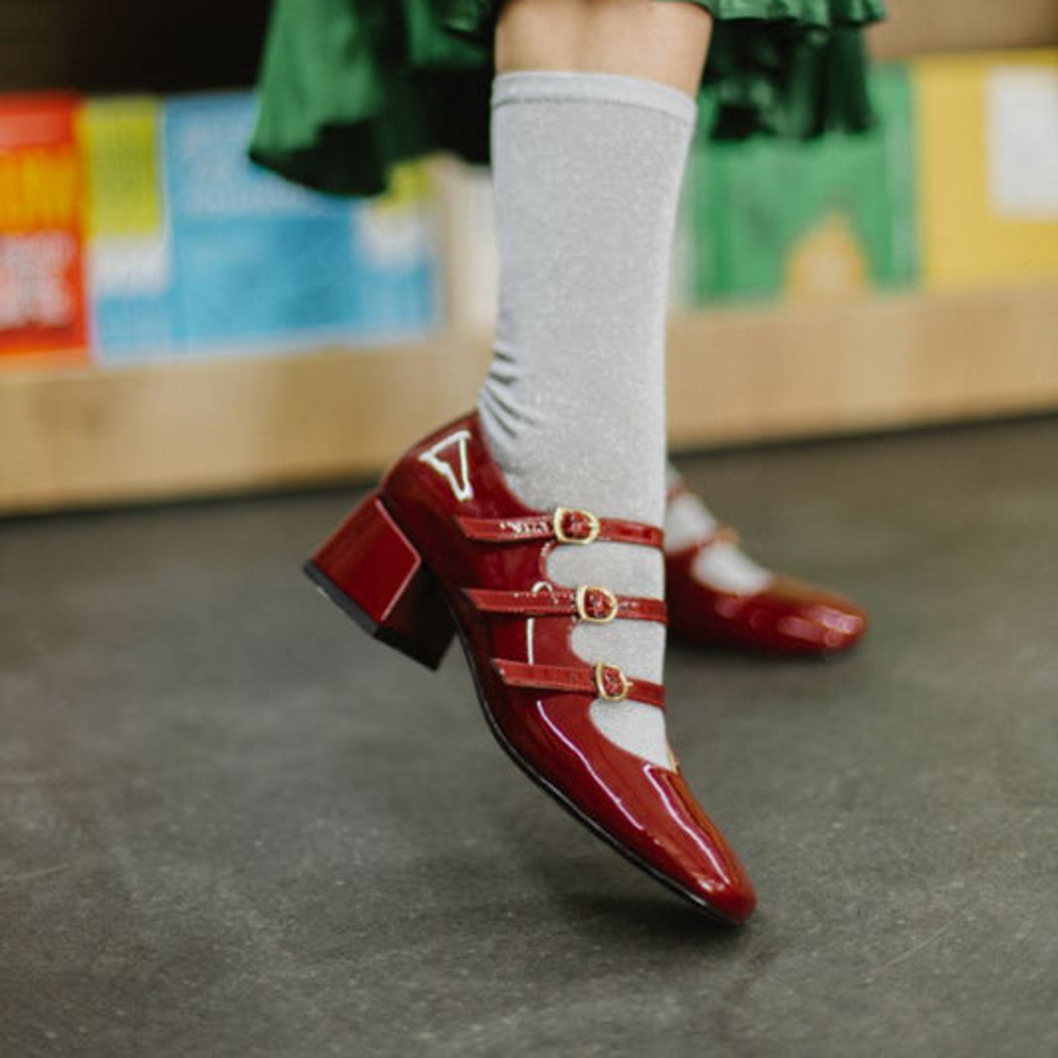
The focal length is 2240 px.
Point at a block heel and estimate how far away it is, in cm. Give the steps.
Location: (384, 584)
Edge pixels: (338, 527), (441, 658)
Size in pixels = √((441 − 338)² + (658 − 527)²) = 167 px
Physical size ≈ 7.2 cm
Distance from the camera = focal length × physical size / size in pixels = 2240 × 7.2 / 167 = 96.6 cm
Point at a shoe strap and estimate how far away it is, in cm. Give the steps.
Location: (560, 529)
Edge pixels: (459, 527), (661, 532)
Size in pixels = √((661 − 459)² + (532 − 527)²) = 202 px
Physical size ≈ 8.2 cm
Distance from the camera = focal length × physical size / size in pixels = 2240 × 8.2 / 202 = 90.9 cm
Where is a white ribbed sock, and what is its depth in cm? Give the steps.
Location: (592, 334)
Edge pixels: (574, 78), (622, 745)
Size in pixels = √((622 − 574)² + (745 − 78)²) = 669 px
Physical size ≈ 27.2 cm
Distance from the camera = focal length × physical size / size in pixels = 2240 × 27.2 / 669 = 91.1 cm
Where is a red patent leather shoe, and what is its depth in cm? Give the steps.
Location: (525, 646)
Edge pixels: (390, 471), (739, 920)
Size in pixels = √((739 − 390)² + (920 − 471)²) = 569 px
Physical size ≈ 23.0 cm
Distance from the camera = focal length × physical size / size in pixels = 2240 × 23.0 / 569 = 90.5 cm
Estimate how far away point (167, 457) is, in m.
1.74
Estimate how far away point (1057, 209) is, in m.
2.01
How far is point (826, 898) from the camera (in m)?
0.86
